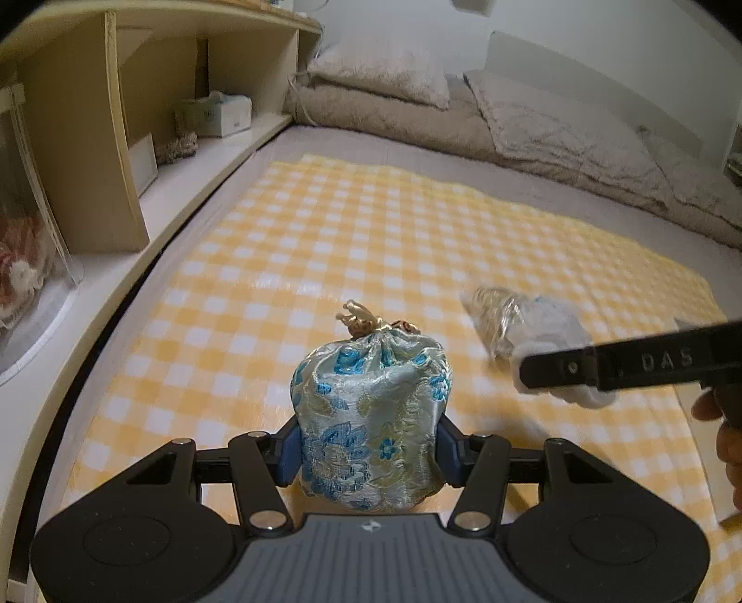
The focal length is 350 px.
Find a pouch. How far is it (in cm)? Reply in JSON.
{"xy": [371, 417], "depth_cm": 11.8}
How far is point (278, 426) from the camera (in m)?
0.214
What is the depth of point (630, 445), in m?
0.246
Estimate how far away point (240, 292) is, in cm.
29.3
